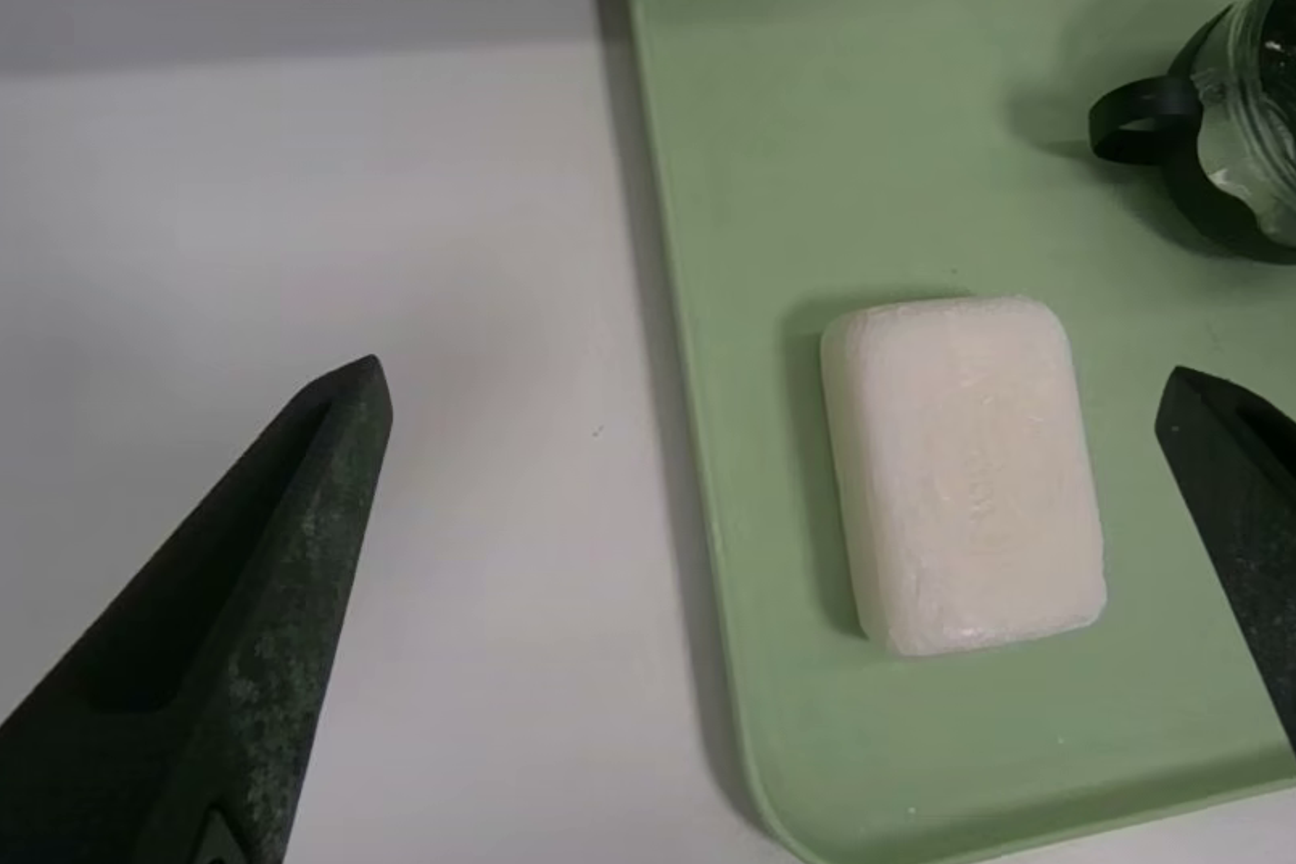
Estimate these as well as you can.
> Could you tell me the width of the white soap bar? Use a full sentence.
The real width of the white soap bar is roughly 0.063m.
> I want to know how far the green tray is from the camera. Use a full sentence.
The estimated depth of the green tray from the camera is 0.294m.
